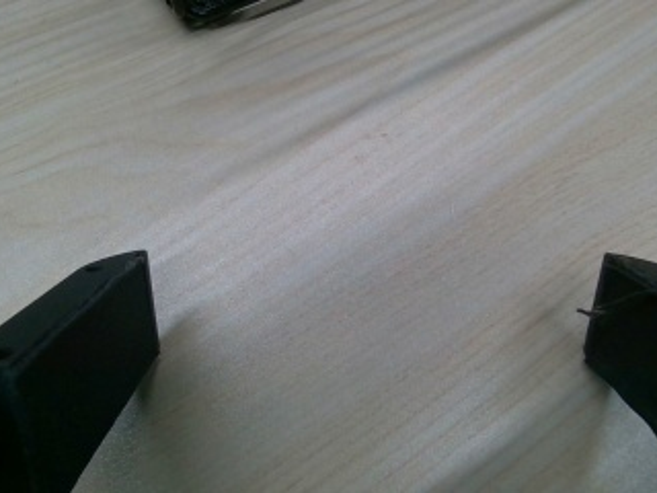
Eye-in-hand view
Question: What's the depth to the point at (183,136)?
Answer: about 12.4 cm

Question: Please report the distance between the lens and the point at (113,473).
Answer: about 8.8 cm

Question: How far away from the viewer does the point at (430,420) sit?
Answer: about 9.1 cm

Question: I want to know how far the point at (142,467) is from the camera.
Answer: about 8.8 cm

